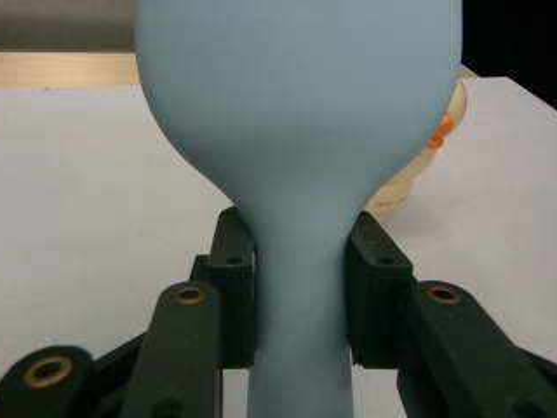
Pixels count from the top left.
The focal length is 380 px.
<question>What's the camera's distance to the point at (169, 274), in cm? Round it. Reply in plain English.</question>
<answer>The point at (169, 274) is at a depth of 21cm.</answer>
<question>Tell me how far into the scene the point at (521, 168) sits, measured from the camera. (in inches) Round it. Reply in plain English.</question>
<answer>The point at (521, 168) is at a depth of 16in.</answer>
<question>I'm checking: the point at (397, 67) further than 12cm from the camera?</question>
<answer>No</answer>
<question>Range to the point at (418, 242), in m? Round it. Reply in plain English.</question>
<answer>The range from the camera to the point at (418, 242) is 0.28m.</answer>
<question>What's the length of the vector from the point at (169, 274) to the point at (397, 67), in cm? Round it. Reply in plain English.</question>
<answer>As the crow flies, the point at (169, 274) to the point at (397, 67) is 17cm.</answer>
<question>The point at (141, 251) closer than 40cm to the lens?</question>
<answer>Yes</answer>
